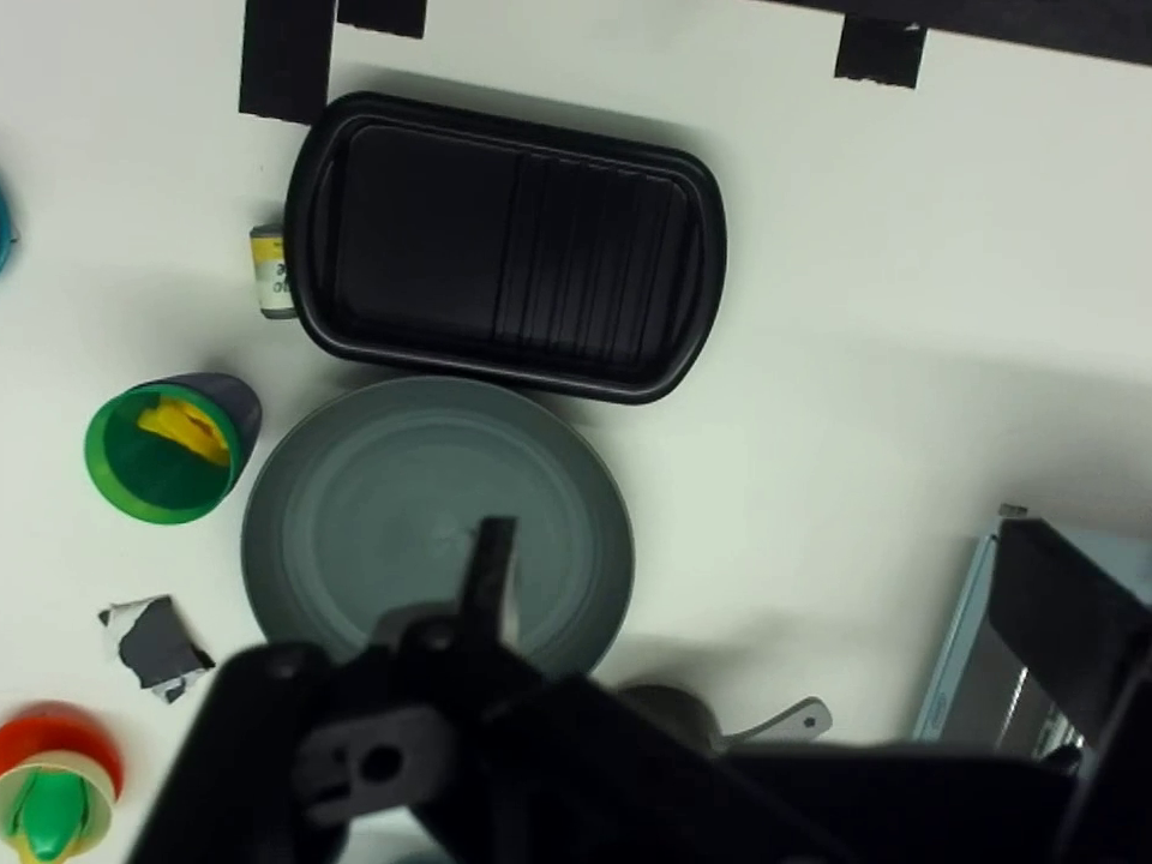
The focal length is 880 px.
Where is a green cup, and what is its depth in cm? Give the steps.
Pixel: (160, 486)
Edge pixels: (163, 378), (187, 522)
Apparent span = sqrt((187 - 163)^2 + (522 - 378)^2) = 146 px
Actual span ≈ 8.3 cm
Distance = focal length * actual span / apparent span = 880 * 8.3 / 146 = 50.0 cm
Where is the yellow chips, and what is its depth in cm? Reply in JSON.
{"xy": [186, 429], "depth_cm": 51.4}
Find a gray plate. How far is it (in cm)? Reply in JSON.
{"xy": [424, 480], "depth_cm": 58.6}
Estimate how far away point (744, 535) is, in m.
0.617
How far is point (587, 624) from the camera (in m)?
0.611
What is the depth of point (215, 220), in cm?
53.2
